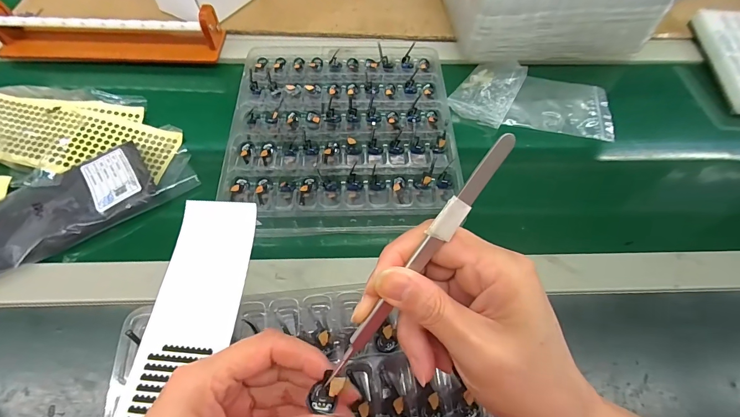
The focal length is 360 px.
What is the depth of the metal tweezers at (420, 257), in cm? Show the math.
Opposite edges: (514, 145), (326, 383)
Actual size across the view ≈ 14.6 cm
Apparent size = sqrt((514 - 326)^2 + (383 - 145)^2) = 303 px
Depth = focal length * actual size / apparent size = 360 * 14.6 / 303 = 17.3 cm
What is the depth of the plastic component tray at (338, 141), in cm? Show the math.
Opposite edges: (218, 181), (463, 181)
Actual size across the view ≈ 28.9 cm
Apparent size = 463 - 218 = 245 px
Depth = focal length * actual size / apparent size = 360 * 28.9 / 245 = 42.5 cm
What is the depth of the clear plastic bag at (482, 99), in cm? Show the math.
Opposite edges: (516, 61), (482, 124)
Actual size across the view ≈ 9.8 cm
Apparent size = sqrt((516 - 482)^2 + (124 - 61)^2) = 72 px
Depth = focal length * actual size / apparent size = 360 * 9.8 / 72 = 49.0 cm
